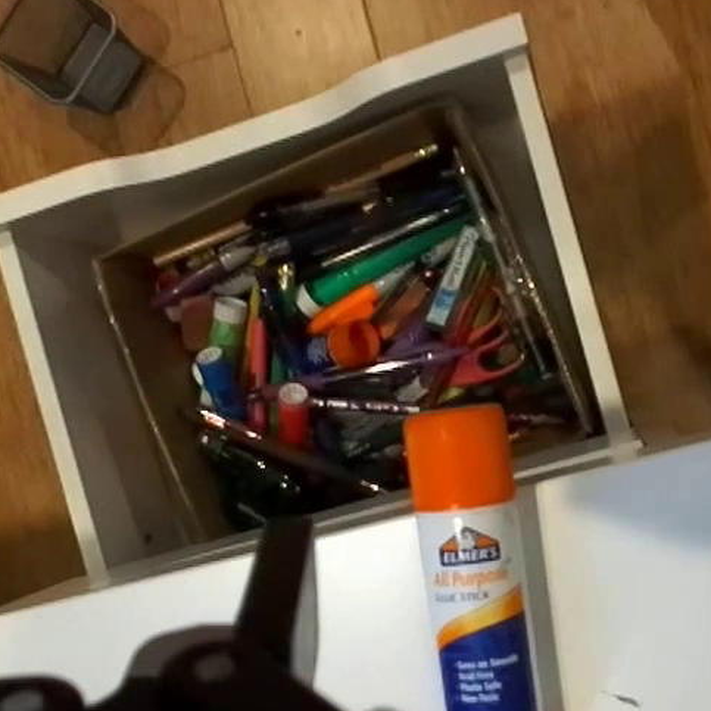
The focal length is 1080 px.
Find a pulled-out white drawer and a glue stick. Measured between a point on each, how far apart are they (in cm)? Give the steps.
Pulled-out white drawer: at (97, 205), depth ≈ 61.3 cm
Glue stick: at (458, 458), depth ≈ 27.5 cm
Offset in the image plane ≈ 23.2 cm
Depth offset = 61.3 - 27.5 = 33.8 cm
Straight-line distance = √(offset in the image plane² + depth offset²) = √(23.2² + 33.8²) = 41.0 cm
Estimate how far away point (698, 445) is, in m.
0.289
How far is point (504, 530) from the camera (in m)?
0.277
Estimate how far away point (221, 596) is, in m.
0.316
